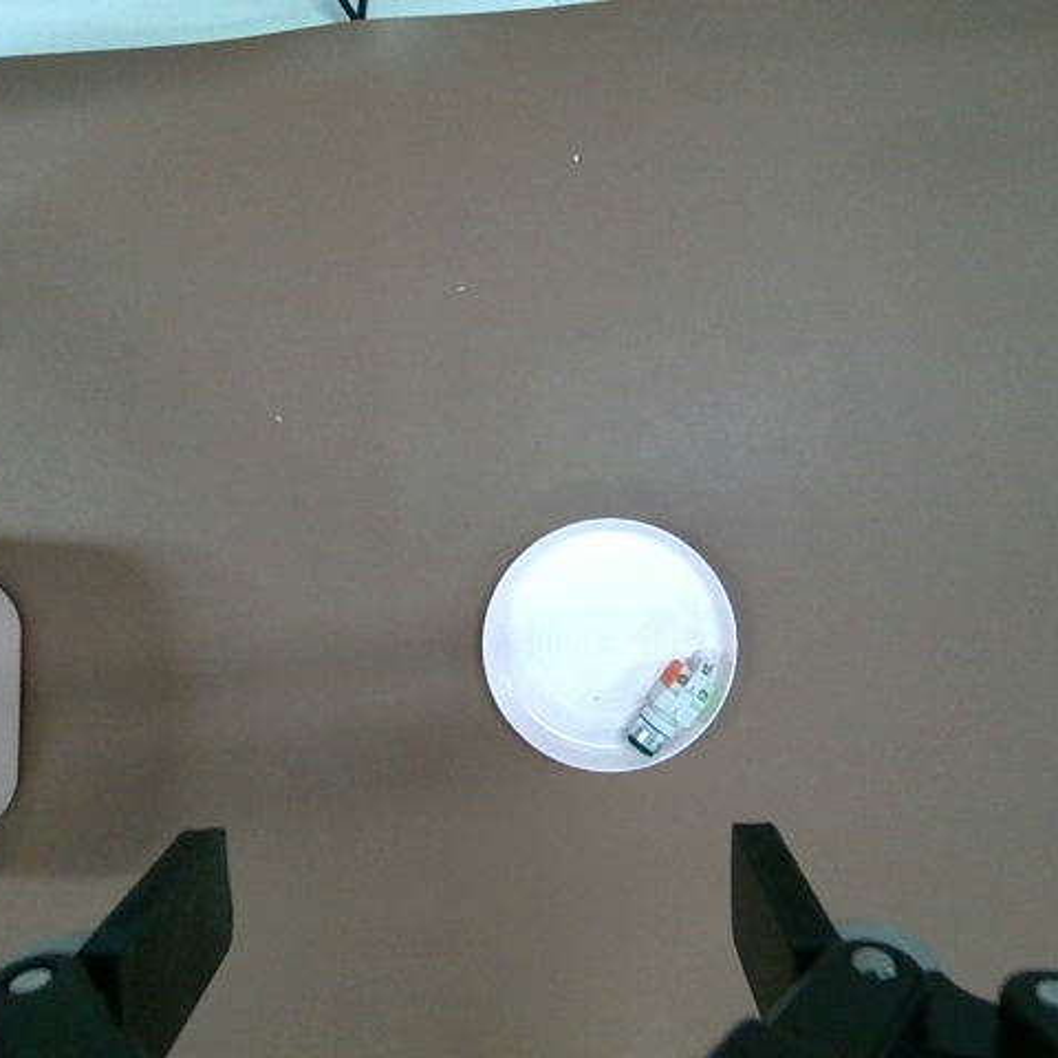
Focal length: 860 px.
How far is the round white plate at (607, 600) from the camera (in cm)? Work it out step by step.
Real size ~ 18.5 cm
Edges: (483, 644), (737, 644)
Apparent size = 737 - 483 = 254 px
Depth = focal length * real size / apparent size = 860 * 18.5 / 254 = 62.6 cm
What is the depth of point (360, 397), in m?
0.636
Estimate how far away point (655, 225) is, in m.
0.627
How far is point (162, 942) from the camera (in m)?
0.122
